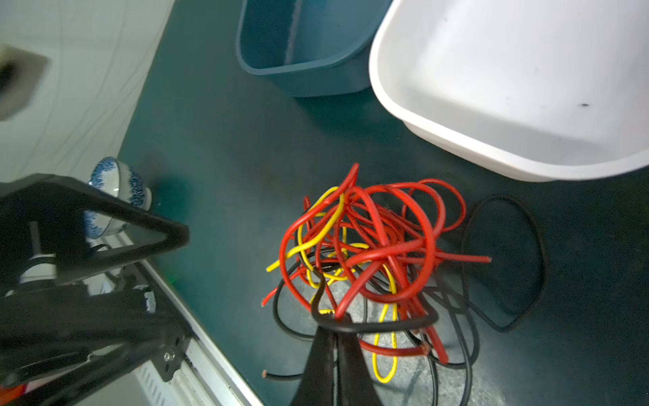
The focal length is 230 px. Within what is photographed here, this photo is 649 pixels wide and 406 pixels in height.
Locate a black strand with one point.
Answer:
(386, 327)

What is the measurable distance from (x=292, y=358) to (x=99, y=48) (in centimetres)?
60.5

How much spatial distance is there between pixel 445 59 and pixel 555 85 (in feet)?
0.263

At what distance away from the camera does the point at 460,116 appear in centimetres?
18.6

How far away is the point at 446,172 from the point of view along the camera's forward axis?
188mm

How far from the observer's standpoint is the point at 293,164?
0.262 meters

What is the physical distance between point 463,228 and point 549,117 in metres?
0.092

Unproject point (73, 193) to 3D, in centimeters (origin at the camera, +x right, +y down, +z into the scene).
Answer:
(-16.0, -0.2, 13.9)

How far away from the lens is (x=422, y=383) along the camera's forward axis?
17.5cm

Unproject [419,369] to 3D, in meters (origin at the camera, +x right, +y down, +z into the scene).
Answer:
(0.065, 0.126, 0.177)

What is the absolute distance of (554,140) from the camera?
157 mm

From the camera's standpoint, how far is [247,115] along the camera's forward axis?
1.013ft

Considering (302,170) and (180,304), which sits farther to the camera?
(180,304)

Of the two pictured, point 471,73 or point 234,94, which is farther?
point 234,94

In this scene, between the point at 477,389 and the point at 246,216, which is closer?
the point at 477,389

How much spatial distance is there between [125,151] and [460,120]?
603 mm

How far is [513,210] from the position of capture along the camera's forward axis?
0.540 feet

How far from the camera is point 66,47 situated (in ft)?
1.299
